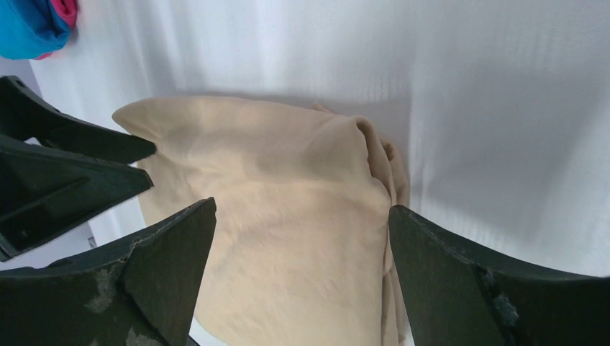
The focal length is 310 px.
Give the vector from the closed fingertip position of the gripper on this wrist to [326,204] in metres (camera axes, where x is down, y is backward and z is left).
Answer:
(0.001, -0.031, -0.014)

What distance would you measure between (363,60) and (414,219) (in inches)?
3.35

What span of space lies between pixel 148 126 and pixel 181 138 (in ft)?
0.158

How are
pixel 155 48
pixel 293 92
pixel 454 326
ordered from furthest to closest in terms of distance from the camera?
pixel 155 48 → pixel 293 92 → pixel 454 326

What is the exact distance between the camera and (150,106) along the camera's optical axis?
269mm

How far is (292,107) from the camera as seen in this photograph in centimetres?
18.6

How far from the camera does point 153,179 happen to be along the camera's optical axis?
298 millimetres

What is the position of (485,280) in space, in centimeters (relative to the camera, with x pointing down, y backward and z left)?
(2.4, -7.0, -4.0)

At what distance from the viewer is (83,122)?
0.273 m

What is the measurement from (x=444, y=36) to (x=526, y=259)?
0.104 m

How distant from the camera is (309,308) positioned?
0.210m

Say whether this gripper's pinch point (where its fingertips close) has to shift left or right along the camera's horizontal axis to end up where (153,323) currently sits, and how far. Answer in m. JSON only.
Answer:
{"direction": "left", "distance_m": 0.042}

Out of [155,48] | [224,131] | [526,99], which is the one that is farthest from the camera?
[155,48]

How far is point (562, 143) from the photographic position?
117 mm

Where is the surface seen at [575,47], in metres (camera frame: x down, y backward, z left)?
(-0.044, -0.106, -0.092)

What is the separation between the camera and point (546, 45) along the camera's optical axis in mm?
110

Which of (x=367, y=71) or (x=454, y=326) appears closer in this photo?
(x=454, y=326)

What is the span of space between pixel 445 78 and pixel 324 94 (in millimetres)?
67

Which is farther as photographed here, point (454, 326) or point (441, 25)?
point (441, 25)

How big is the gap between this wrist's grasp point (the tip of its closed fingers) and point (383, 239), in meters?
0.050

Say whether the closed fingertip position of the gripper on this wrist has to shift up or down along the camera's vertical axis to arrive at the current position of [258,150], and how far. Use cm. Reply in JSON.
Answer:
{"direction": "up", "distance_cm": 3.2}

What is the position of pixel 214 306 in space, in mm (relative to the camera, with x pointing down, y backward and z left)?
(125, -291, 87)

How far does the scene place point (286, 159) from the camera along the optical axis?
0.577 ft

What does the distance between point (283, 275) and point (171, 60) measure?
0.203m

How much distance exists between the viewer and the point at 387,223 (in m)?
0.163

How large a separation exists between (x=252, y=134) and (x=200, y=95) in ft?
0.282

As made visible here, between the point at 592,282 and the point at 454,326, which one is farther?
the point at 454,326
